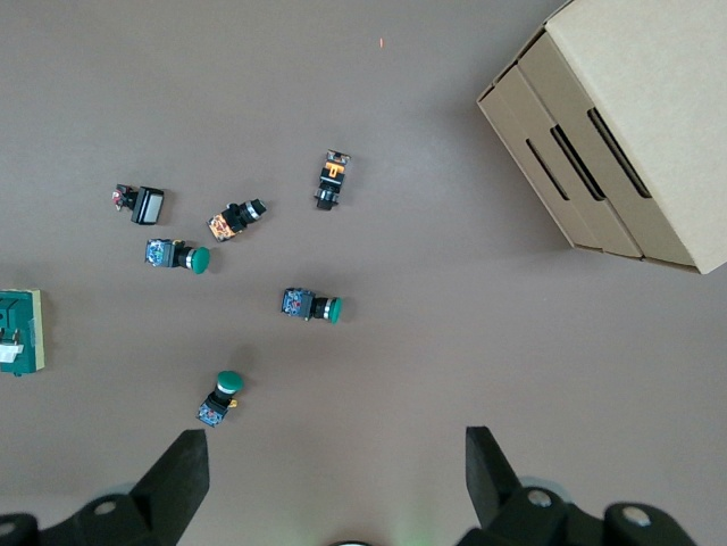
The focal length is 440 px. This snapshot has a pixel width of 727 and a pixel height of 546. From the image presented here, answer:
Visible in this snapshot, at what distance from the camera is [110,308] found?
64.2cm

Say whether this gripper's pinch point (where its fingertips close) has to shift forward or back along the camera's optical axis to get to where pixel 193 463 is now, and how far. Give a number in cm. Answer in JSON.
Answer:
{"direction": "back", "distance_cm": 2.7}

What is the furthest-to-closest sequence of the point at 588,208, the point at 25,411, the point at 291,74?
the point at 25,411, the point at 291,74, the point at 588,208

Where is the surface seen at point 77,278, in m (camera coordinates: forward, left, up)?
(0.637, 0.421, -0.005)

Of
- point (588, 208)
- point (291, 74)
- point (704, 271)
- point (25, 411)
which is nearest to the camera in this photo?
point (704, 271)

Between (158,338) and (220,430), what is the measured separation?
16.8 centimetres

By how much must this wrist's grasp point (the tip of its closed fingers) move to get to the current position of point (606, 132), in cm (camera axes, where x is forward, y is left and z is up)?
(19.2, -20.6, 17.6)

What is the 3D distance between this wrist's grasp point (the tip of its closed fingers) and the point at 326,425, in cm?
52.6

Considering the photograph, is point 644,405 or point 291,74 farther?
point 644,405

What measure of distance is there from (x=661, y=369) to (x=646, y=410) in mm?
65

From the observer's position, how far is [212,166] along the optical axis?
0.607 m

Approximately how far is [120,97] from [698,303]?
2.801 feet

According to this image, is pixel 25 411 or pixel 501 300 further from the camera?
pixel 25 411

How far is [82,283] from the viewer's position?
2.092ft

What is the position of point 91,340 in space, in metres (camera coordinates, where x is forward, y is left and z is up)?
(0.650, 0.410, -0.098)

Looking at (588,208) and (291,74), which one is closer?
(588,208)

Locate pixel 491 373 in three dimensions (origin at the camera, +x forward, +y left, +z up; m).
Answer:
(0.640, -0.182, -0.144)

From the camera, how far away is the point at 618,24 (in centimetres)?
33.4

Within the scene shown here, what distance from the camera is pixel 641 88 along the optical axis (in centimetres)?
33.9

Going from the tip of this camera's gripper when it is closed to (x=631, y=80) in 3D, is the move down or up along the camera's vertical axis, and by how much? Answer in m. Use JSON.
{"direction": "up", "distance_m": 0.211}

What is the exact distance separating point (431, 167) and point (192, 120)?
0.333m

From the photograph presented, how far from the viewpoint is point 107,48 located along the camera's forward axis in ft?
1.931

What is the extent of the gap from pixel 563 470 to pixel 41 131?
0.901 metres

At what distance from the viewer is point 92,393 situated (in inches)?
26.10

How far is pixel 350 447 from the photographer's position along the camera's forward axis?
664mm

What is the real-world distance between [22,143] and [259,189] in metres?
0.340

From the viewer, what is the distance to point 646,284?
0.614m
